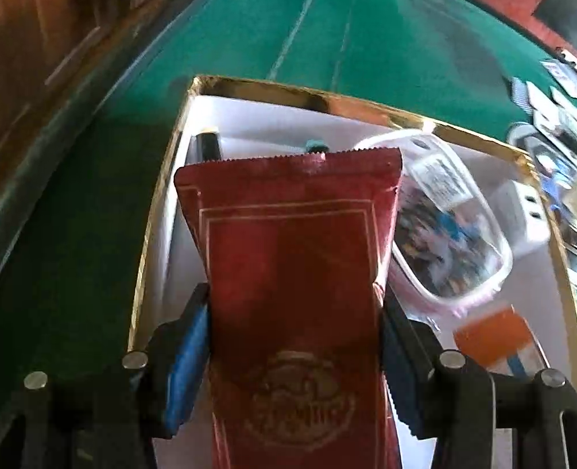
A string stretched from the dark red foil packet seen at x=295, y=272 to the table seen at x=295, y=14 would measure 270 mm.
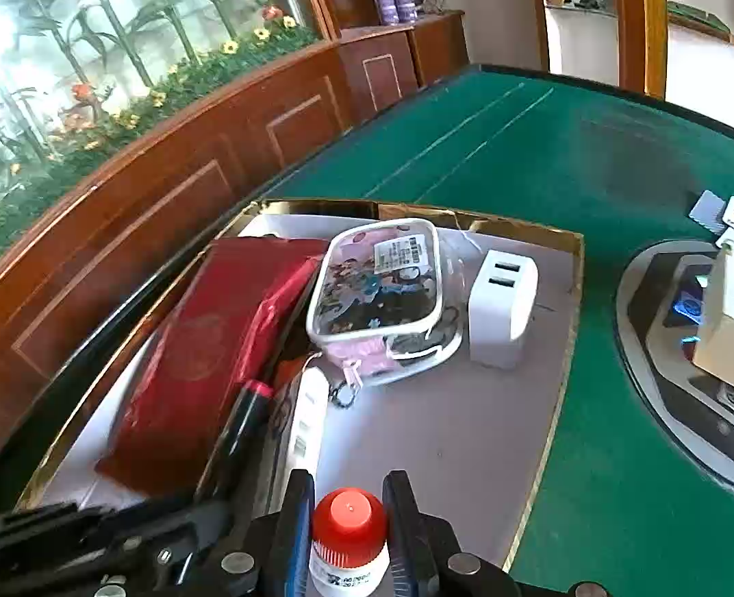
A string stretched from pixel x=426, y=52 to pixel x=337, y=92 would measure 364 mm.
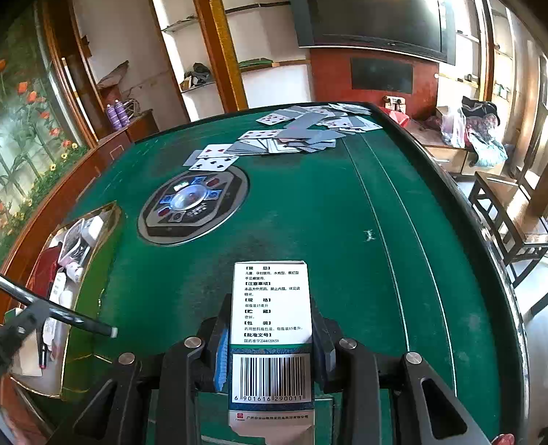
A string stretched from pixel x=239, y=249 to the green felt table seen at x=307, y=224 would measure 84 mm.
